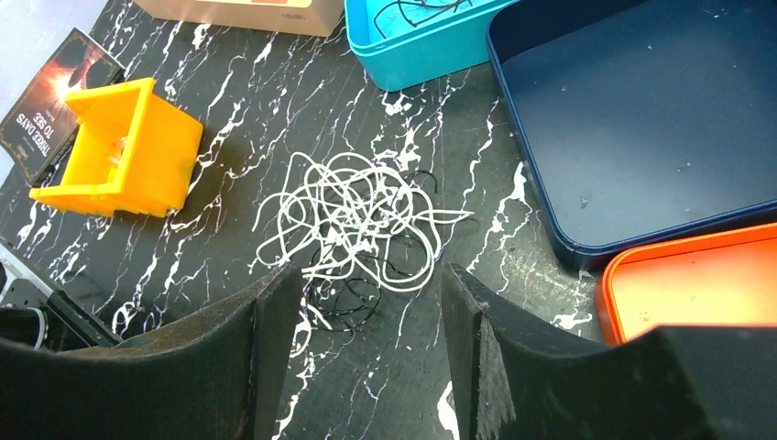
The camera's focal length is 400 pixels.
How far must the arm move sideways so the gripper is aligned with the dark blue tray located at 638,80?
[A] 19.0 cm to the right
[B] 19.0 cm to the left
A
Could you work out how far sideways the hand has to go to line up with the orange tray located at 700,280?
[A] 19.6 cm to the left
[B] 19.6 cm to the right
B
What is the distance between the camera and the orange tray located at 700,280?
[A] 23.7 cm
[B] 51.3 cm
A
